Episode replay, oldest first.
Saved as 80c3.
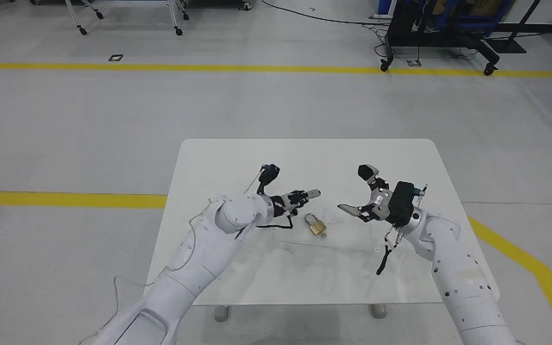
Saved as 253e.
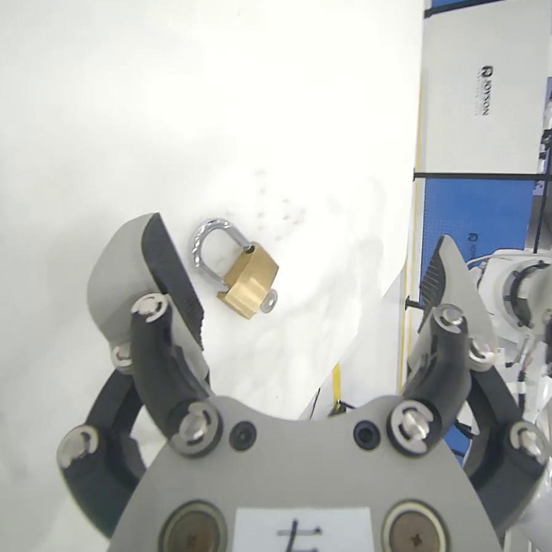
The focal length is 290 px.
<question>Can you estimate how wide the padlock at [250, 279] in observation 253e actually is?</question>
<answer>Roughly 3.8 cm.</answer>
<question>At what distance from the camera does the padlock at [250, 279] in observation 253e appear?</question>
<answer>Roughly 19.7 cm.</answer>
